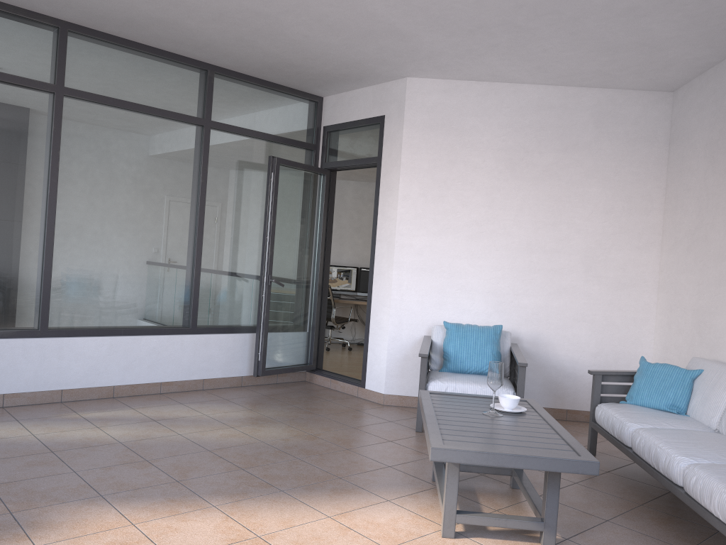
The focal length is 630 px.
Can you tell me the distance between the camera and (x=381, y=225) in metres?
5.69

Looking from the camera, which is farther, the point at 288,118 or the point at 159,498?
the point at 288,118

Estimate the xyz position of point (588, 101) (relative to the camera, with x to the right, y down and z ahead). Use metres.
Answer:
(1.95, -1.48, 5.45)

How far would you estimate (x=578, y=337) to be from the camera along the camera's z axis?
5.47 metres

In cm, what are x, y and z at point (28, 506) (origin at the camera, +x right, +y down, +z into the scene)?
(-155, 108, 291)

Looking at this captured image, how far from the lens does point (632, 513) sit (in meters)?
3.38

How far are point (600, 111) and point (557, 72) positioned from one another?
2.07 feet

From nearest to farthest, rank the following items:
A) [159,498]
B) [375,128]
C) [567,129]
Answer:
[159,498], [567,129], [375,128]

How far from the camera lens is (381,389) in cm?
560

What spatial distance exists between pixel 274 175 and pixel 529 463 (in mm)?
3798

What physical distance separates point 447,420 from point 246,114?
12.4ft

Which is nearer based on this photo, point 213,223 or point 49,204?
point 49,204

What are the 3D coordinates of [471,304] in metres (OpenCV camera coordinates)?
(0.95, 0.28, 5.52)

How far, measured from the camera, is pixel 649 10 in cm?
384

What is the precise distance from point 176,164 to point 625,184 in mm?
3885

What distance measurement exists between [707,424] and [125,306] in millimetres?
4330

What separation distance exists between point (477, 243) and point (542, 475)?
2.21 metres

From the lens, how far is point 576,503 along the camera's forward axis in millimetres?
3467

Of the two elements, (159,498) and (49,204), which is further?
(49,204)

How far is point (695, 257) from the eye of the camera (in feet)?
15.7

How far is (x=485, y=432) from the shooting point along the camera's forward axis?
9.89 ft

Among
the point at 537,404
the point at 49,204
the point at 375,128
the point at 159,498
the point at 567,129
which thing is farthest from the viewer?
the point at 375,128

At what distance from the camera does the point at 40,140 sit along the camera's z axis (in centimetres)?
470
